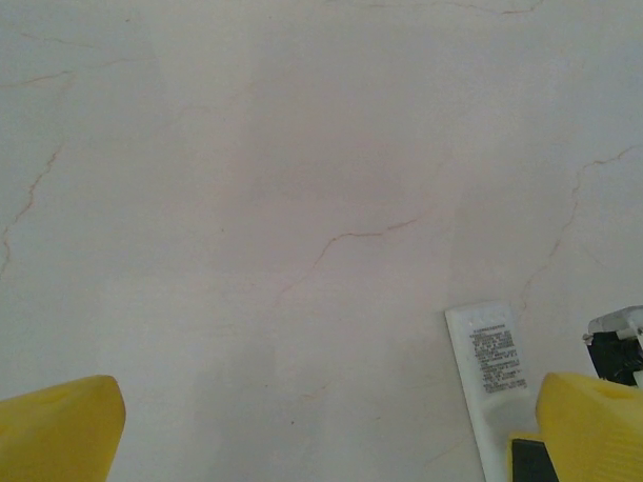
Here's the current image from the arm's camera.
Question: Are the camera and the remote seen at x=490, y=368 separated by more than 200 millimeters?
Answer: yes

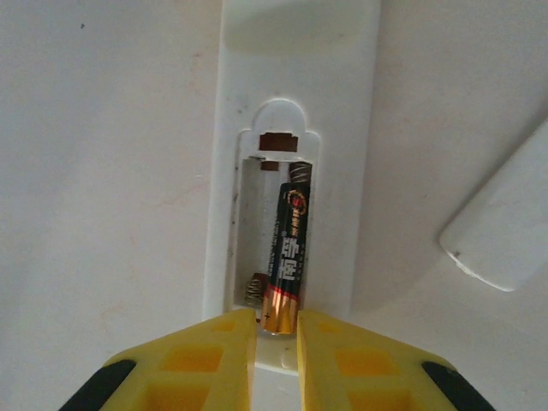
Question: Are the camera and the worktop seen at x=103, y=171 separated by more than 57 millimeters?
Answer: yes

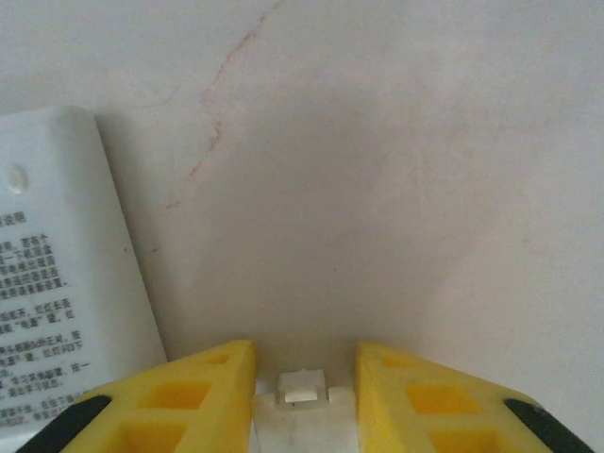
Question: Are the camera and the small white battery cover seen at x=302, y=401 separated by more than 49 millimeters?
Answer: yes

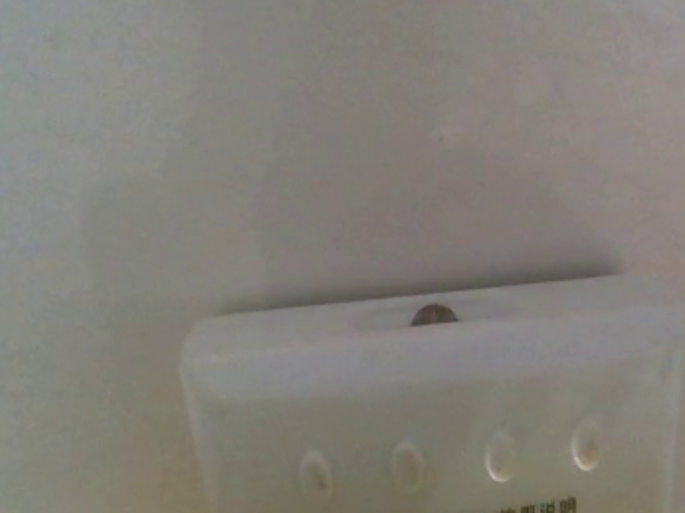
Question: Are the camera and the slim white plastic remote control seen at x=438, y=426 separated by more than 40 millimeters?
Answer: yes

